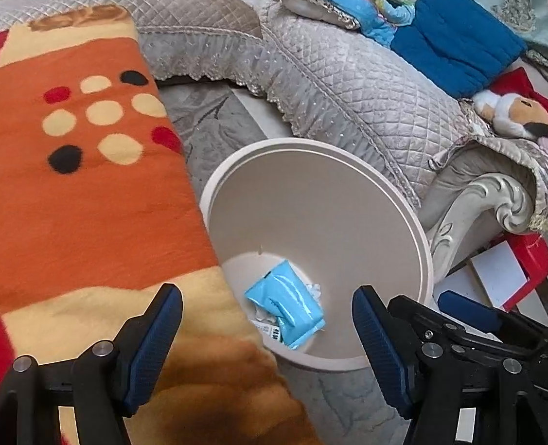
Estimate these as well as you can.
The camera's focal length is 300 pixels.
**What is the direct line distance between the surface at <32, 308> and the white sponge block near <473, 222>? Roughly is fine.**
No white sponge block in this image.

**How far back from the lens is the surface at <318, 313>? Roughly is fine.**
45 cm.

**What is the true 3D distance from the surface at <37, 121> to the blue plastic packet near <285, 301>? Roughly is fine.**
40 cm.

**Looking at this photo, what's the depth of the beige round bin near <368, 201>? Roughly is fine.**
39 cm.

